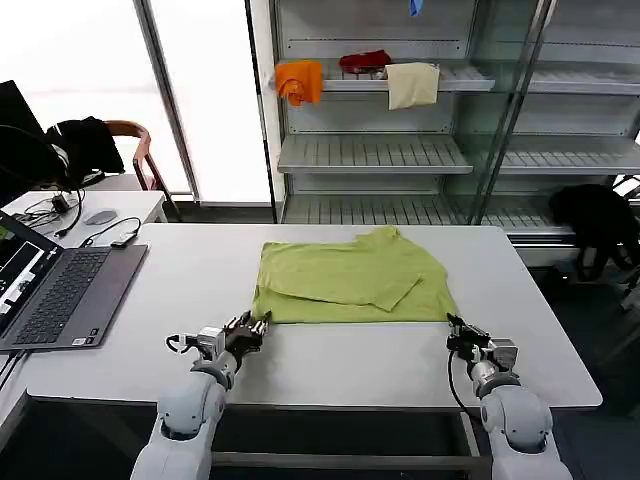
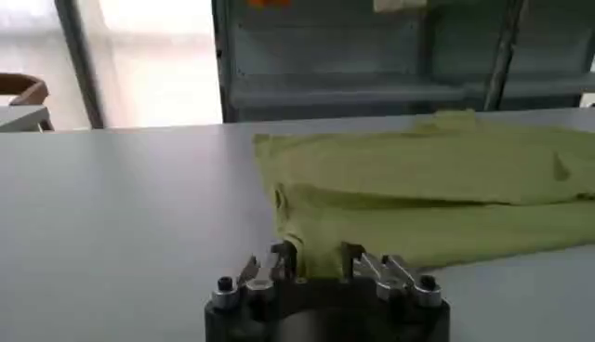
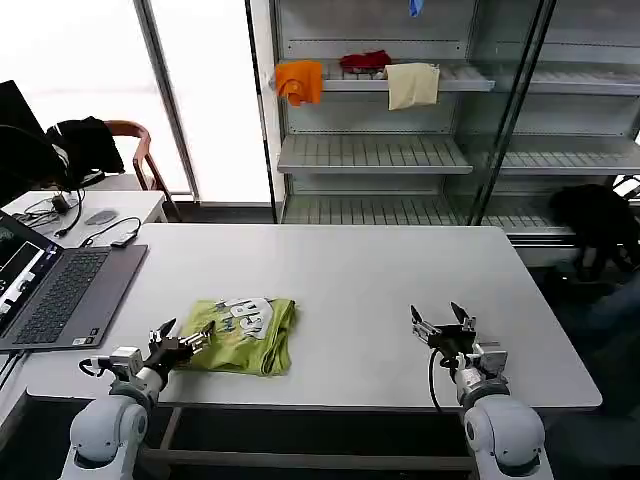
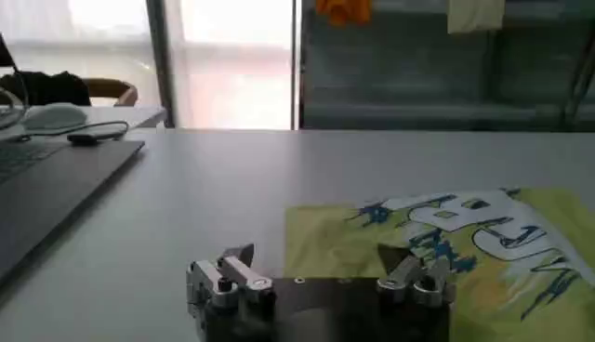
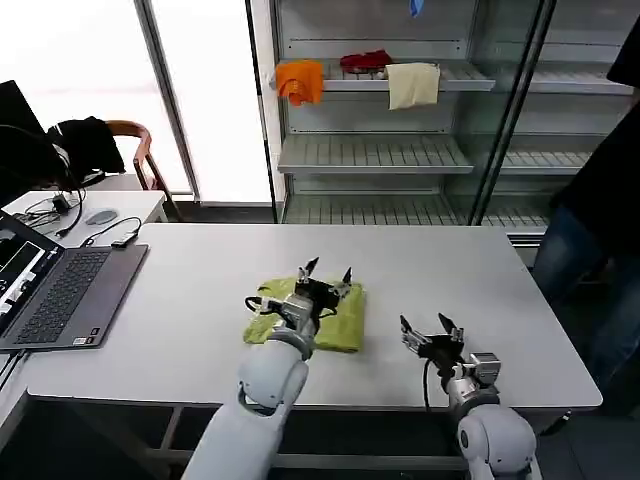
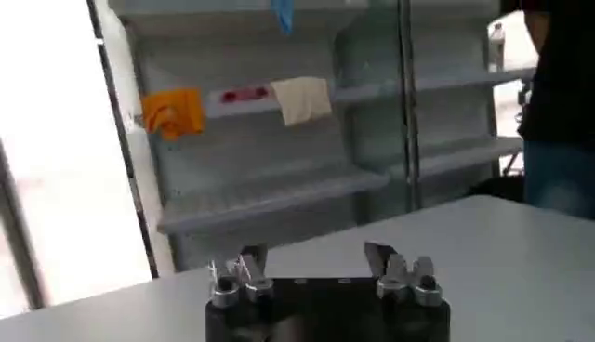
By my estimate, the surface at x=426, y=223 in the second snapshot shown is 25 cm from the camera.
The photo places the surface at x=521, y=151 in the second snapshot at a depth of 41 cm.
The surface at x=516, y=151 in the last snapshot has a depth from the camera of 151 cm.
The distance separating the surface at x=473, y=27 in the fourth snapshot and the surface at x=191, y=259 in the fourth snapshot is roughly 120 cm.
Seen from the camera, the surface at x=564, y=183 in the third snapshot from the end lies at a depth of 40 cm.
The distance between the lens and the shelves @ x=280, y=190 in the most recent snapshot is 125 cm.
